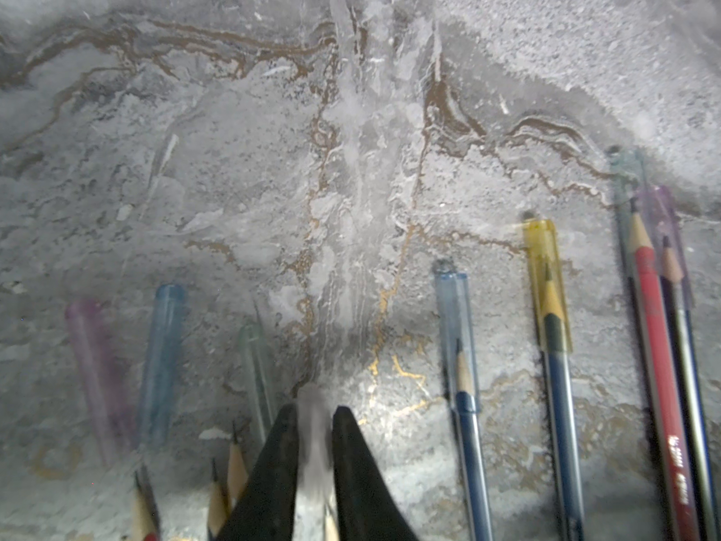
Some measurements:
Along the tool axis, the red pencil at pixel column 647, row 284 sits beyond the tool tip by 4.0 cm.
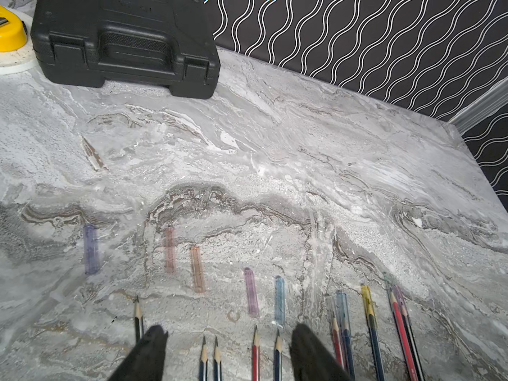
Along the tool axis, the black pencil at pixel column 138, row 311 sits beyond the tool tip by 9.5 cm.
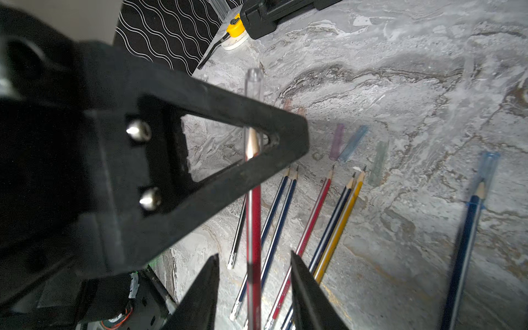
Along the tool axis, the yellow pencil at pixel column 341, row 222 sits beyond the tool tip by 8.5 cm.
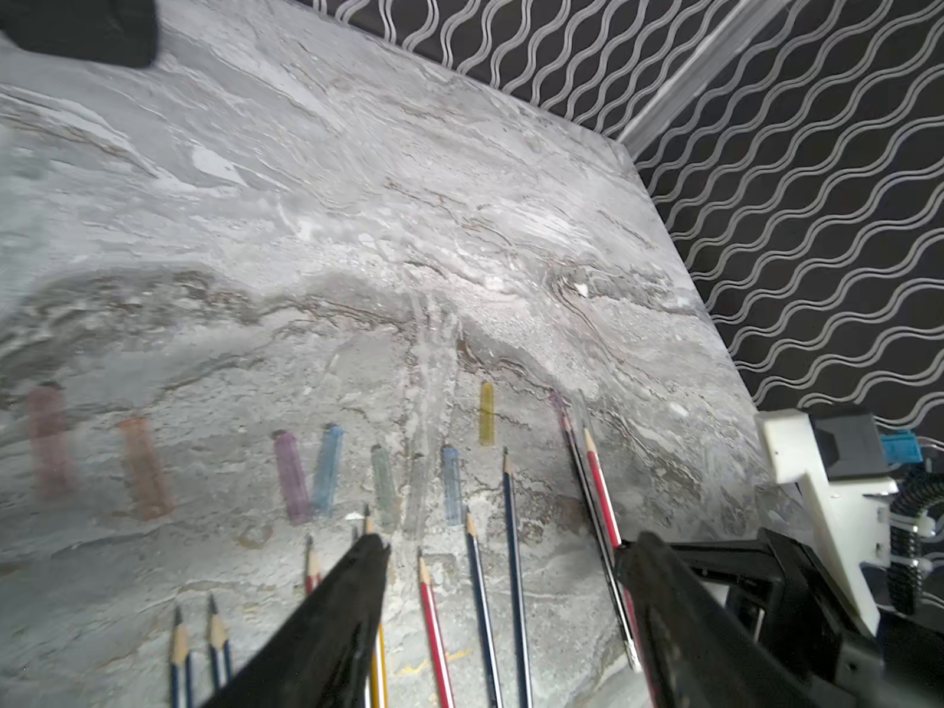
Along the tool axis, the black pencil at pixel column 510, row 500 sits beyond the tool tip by 14.4 cm.
